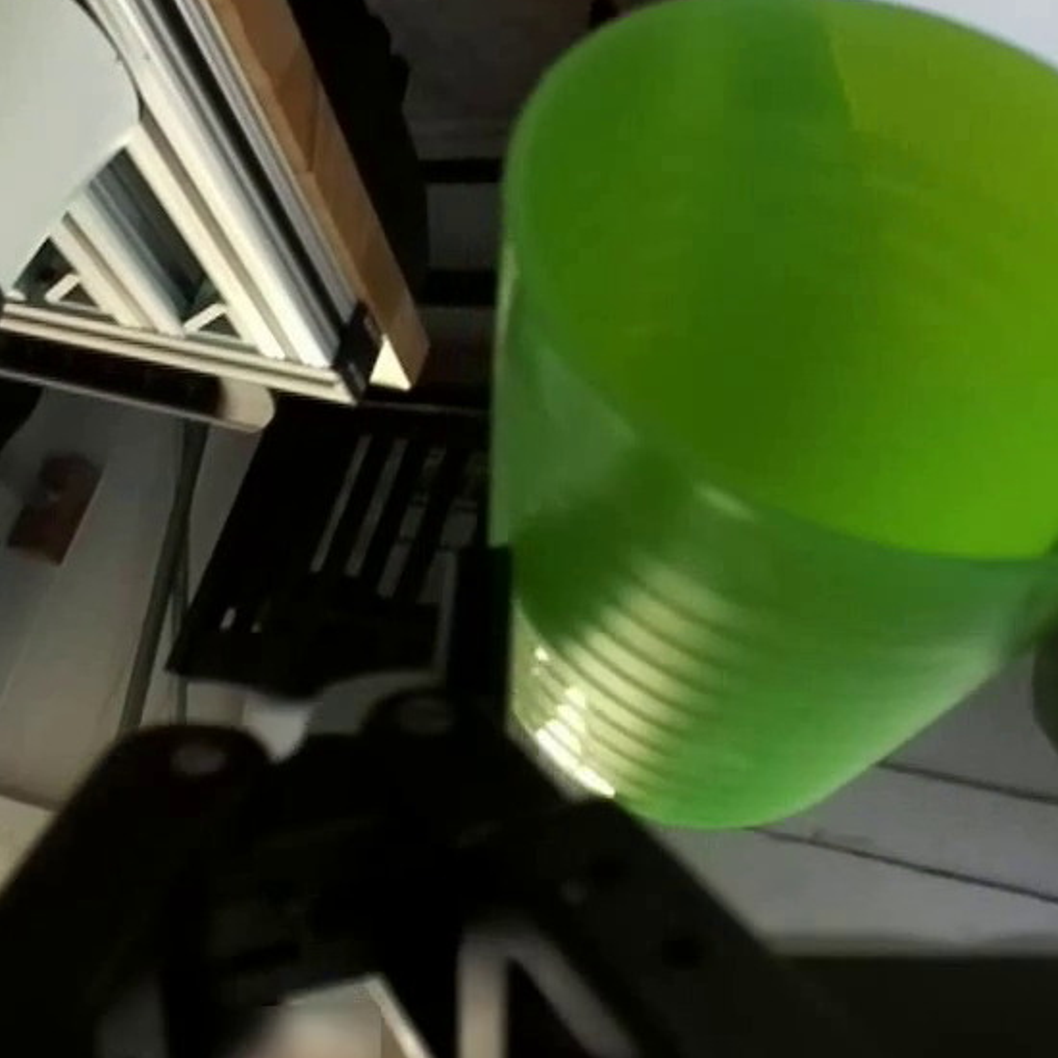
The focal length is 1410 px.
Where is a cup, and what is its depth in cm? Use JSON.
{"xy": [874, 291], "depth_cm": 17.0}
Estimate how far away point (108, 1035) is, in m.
0.09
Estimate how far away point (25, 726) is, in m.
1.78
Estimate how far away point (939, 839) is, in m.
1.31
